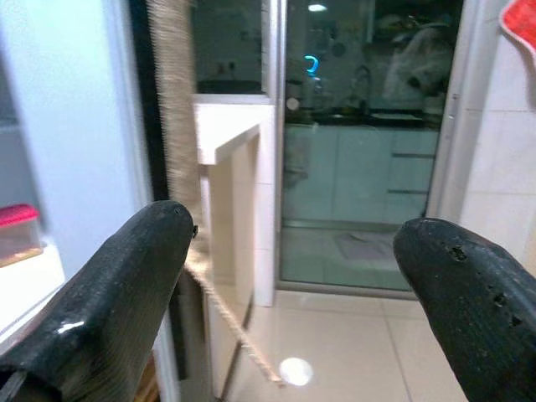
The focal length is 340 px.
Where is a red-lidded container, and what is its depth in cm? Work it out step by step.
Pixel: (18, 231)
Edges: (20, 203), (20, 260)
Span in pixels = 260 - 203 = 57 px
True span: about 7.9 cm
Distance = focal length * true span / span in pixels = 340 * 7.9 / 57 = 47.1 cm
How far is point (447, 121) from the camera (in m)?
1.09
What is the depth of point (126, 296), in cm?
6.3
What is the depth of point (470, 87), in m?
0.99
